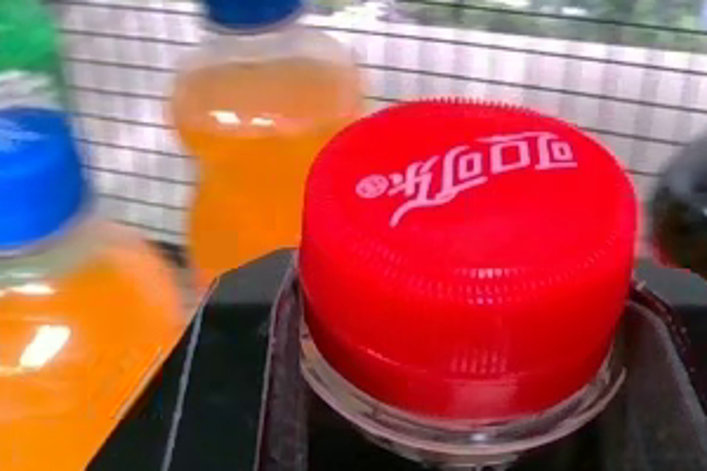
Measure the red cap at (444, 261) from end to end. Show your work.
Actual span ~ 2.6 cm
Edges: (302, 247), (628, 279)
Span in the image = sqrt((628 - 302)**2 + (279 - 247)**2) = 328 px
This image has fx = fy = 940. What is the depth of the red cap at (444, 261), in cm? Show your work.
Distance from the camera = focal length * actual span / span in the image = 940 * 2.6 / 328 = 7.5 cm
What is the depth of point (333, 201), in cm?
7.6
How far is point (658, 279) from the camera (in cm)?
8.0
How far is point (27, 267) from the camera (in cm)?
17.4
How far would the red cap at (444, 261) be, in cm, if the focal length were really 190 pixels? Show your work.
Distance from the camera = focal length * actual span / span in the image = 190 * 2.6 / 328 = 1.5 cm
